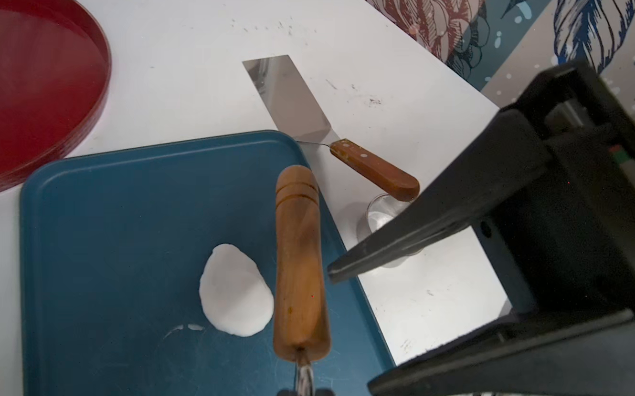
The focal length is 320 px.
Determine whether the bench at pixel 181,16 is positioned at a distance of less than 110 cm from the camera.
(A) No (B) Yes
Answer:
(B) Yes
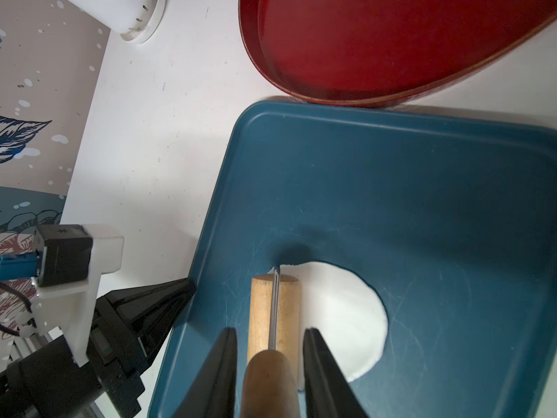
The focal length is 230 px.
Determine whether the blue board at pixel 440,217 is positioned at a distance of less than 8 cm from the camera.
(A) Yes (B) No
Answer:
(B) No
